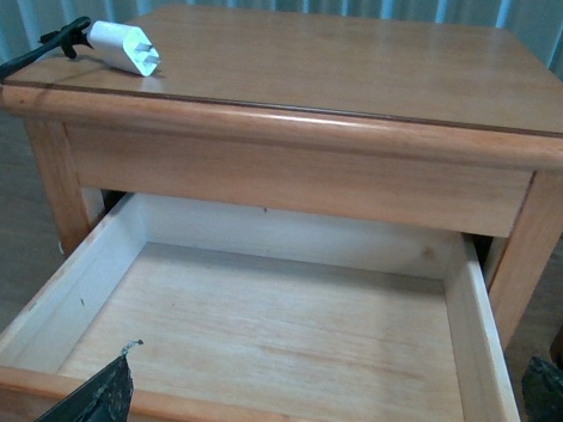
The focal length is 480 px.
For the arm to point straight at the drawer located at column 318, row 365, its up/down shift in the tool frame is 21.4 cm down.
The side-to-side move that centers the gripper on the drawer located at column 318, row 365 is 2.4 cm to the right.
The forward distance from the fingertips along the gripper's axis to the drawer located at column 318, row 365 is 23.7 cm.
